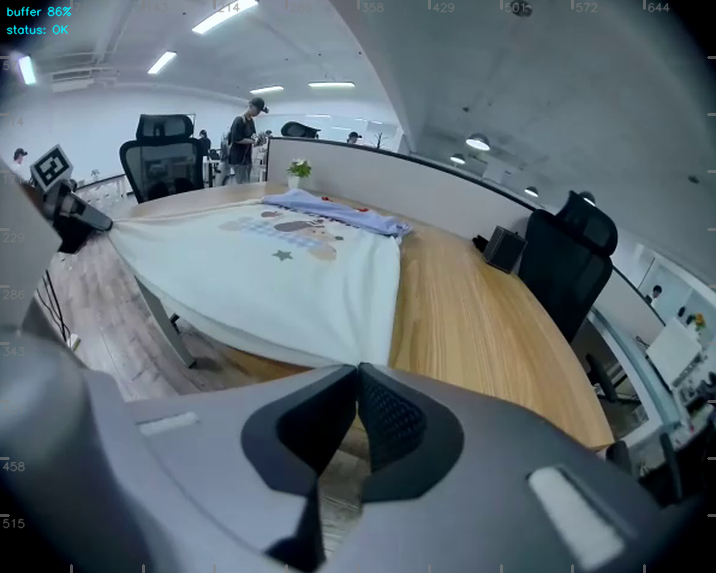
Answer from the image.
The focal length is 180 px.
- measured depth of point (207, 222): 12 inches
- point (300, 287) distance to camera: 8 inches
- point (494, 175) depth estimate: 177 inches
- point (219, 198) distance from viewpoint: 18 inches
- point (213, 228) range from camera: 11 inches
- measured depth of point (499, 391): 6 inches
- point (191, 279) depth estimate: 7 inches
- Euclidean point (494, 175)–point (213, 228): 286 inches
